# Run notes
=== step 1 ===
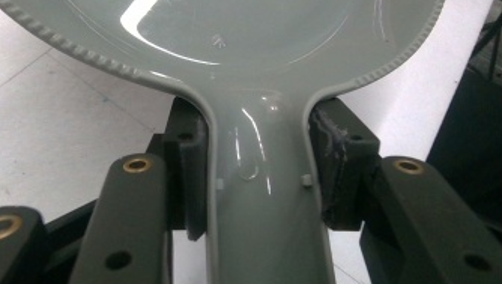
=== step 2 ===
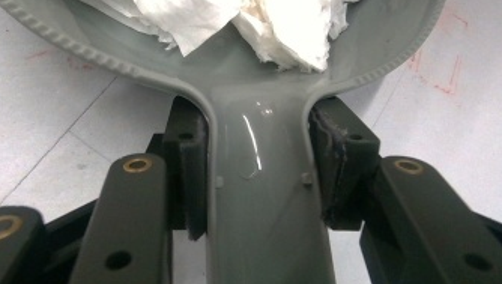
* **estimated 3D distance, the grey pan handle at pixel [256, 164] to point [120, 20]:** 64 mm.
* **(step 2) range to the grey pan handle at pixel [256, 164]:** 86 mm.
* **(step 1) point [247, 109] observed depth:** 98 mm.
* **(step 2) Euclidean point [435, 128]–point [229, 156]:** 109 mm.
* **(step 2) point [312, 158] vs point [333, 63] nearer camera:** Point [312, 158].
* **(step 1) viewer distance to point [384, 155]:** 184 mm.
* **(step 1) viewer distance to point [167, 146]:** 78 mm.
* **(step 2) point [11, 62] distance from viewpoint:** 105 mm.
